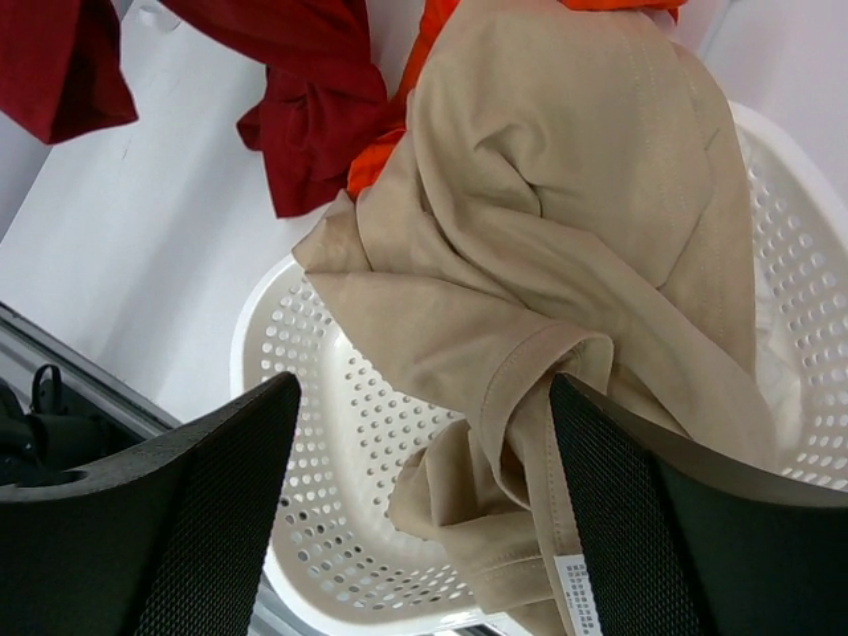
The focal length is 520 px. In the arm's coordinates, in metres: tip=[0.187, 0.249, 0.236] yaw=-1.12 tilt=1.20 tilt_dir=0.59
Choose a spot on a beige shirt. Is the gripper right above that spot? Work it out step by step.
Beige shirt: pixel (551, 224)
Spot straight below the gripper: (485, 407)
Gap right in the image ~ 0.031 m
Gap up in the image ~ 0.080 m
Image right, in the arm's axes = (cos(yaw), sin(yaw)) = (cos(-1.12), sin(-1.12)) = (0.436, -0.900)
Image up, in the arm's axes = (-sin(yaw), cos(yaw)) = (0.900, 0.436)
Move = gap right * image right + gap up * image up = 0.031 * (0.436, -0.900) + 0.080 * (0.900, 0.436) = (0.086, 0.007) m
Goal = tip + move = (0.187, 0.249) + (0.086, 0.007) = (0.273, 0.256) m
Distance to move = sqrt(0.086**2 + 0.007**2) = 0.086 m
Lined up (within 0.02 m)? 0.086 >= 0.02, so no
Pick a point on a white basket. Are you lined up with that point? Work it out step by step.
White basket: pixel (354, 577)
Spot straight below the gripper: (485, 407)
Gap right in the image ~ -0.114 m
Gap up in the image ~ -0.087 m
Image right, in the arm's axes = (cos(yaw), sin(yaw)) = (cos(-1.12), sin(-1.12)) = (0.436, -0.900)
Image up, in the arm's axes = (-sin(yaw), cos(yaw)) = (0.900, 0.436)
Move = gap right * image right + gap up * image up = -0.114 * (0.436, -0.900) + (-0.087) * (0.900, 0.436) = (-0.128, 0.065) m
Goal = tip + move = (0.187, 0.249) + (-0.128, 0.065) = (0.059, 0.314) m
Distance to move = sqrt((-0.128)**2 + 0.065**2) = 0.144 m
Lined up (within 0.02 m)? 0.144 >= 0.02, so no
